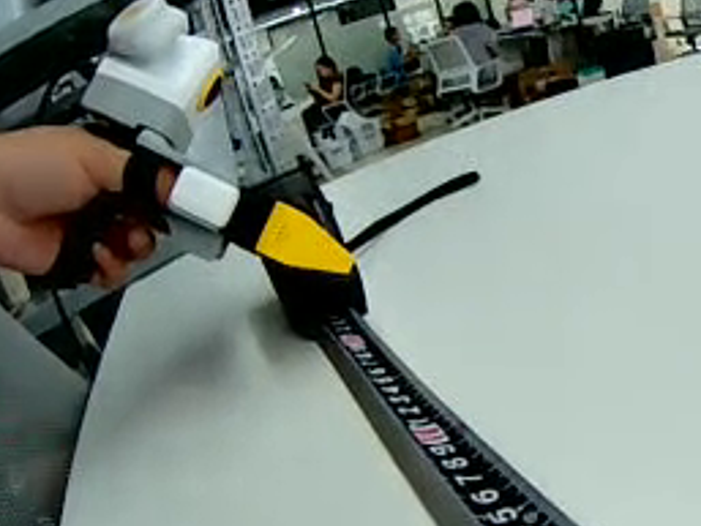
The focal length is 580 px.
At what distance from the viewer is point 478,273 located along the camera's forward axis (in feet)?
1.03

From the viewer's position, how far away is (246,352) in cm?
34.3

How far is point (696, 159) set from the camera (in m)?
0.36

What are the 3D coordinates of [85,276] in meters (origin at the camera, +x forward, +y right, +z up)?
(0.323, -0.163, -0.005)

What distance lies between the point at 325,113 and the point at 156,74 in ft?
17.41

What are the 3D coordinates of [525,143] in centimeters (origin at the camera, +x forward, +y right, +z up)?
(57.1, 17.6, 12.7)

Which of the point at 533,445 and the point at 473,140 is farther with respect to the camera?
the point at 473,140

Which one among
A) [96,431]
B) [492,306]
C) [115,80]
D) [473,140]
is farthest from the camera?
[473,140]

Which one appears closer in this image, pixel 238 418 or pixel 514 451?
pixel 514 451

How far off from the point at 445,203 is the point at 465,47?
193.62 inches

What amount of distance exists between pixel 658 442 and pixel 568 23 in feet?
17.99

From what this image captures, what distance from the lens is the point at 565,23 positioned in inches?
188.56

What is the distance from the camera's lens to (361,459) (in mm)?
206

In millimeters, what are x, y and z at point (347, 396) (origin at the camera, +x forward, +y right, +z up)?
(250, -3, -58)

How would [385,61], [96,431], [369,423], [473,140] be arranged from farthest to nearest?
[385,61]
[473,140]
[96,431]
[369,423]

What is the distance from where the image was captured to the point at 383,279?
361 millimetres

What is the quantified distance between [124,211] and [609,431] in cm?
26.5

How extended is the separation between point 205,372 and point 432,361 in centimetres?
16.0

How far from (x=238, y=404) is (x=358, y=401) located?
0.08 m

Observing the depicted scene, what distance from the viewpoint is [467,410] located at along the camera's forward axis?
20.5 centimetres

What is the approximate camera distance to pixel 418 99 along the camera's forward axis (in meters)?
5.55

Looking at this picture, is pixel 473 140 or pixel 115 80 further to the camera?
pixel 473 140

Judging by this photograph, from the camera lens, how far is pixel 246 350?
0.35 metres
